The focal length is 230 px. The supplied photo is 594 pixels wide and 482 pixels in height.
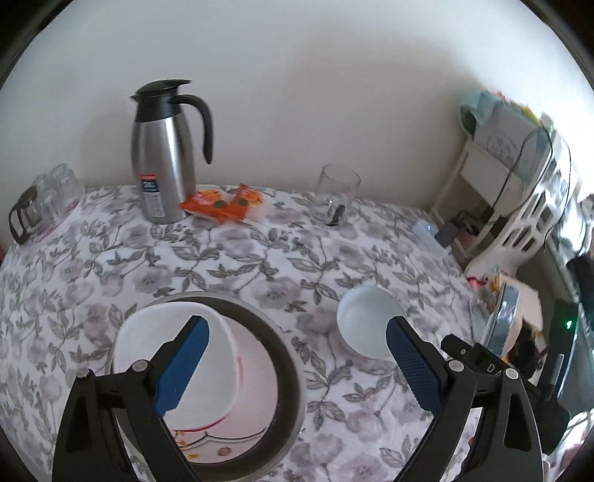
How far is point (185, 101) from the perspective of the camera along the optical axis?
0.901 feet

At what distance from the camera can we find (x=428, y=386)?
66 millimetres

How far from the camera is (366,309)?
1.095ft

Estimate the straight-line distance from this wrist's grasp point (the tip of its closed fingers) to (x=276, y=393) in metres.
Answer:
0.130

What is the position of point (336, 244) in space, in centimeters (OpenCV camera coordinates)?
(7.9, -2.0, 43.9)

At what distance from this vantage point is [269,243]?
419 millimetres

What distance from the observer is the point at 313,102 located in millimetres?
422

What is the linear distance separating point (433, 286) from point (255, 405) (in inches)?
16.50

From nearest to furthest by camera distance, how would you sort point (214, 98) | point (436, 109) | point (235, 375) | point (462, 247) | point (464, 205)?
point (235, 375) → point (214, 98) → point (436, 109) → point (462, 247) → point (464, 205)

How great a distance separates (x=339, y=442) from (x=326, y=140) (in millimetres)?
587

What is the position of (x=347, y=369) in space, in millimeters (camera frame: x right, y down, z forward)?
(72, 163, 289)

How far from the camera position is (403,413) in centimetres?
24.9

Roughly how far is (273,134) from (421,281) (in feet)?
1.510

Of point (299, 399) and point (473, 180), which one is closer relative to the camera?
point (299, 399)

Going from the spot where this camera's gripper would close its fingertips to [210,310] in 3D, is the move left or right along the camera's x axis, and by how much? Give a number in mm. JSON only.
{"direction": "left", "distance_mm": 73}

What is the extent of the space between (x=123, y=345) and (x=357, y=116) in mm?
588

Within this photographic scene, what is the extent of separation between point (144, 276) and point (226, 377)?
0.884 ft

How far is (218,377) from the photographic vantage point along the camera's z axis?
15.3 centimetres

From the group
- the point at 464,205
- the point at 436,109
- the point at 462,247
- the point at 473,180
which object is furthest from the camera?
the point at 464,205

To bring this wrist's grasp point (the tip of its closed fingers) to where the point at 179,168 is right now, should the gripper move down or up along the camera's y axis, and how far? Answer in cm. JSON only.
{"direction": "up", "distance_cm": 18.9}

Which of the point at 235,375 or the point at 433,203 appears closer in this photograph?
the point at 235,375

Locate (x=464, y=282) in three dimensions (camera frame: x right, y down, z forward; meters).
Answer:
(0.424, 0.069, 0.456)

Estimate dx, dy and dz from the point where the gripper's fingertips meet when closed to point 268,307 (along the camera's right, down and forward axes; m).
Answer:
(-0.041, 0.044, 0.205)

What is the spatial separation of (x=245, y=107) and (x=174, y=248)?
0.330 meters

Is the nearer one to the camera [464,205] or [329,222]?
[329,222]

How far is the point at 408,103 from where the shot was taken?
423mm

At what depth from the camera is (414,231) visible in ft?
1.746
